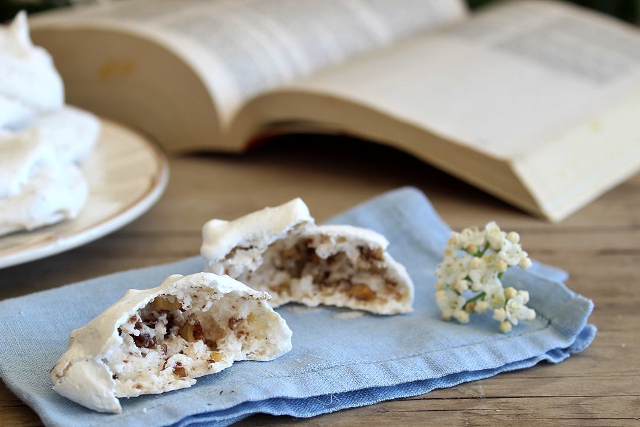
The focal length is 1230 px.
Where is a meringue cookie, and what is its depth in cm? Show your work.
Pixel: (168, 339)
Opposite edges: (52, 376), (271, 309)
Size in pixels = √((271 - 52)² + (376 - 309)²) = 229 px
Actual size ≈ 6.5 cm
Distance from the camera = focal length × actual size / size in pixels = 1230 × 6.5 / 229 = 34.9 cm
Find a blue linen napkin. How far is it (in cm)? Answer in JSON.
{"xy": [289, 378], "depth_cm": 35.1}
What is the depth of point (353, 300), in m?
0.40
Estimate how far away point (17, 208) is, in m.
0.42
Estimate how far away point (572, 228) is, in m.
0.50
